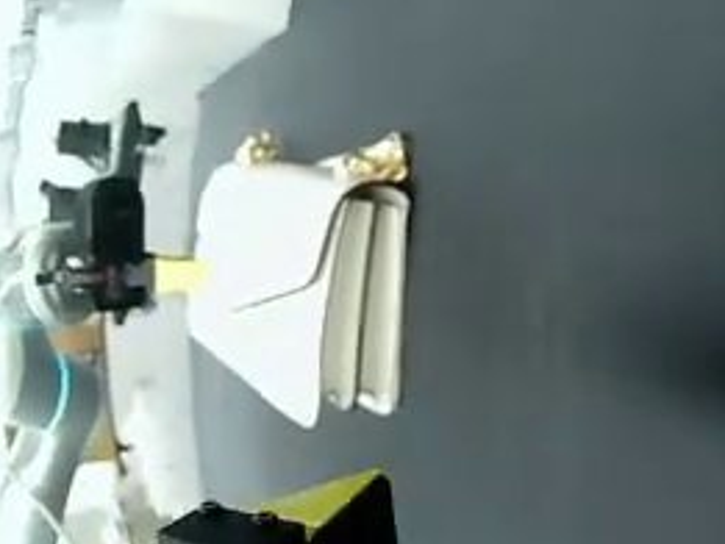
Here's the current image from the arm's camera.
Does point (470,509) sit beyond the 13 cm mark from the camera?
yep
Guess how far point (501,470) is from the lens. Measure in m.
0.261 m
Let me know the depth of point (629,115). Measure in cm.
19.9 cm
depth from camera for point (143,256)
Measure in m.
0.524 m
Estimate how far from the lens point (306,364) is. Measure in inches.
12.5 in
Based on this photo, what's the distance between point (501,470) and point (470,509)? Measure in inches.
1.5 in
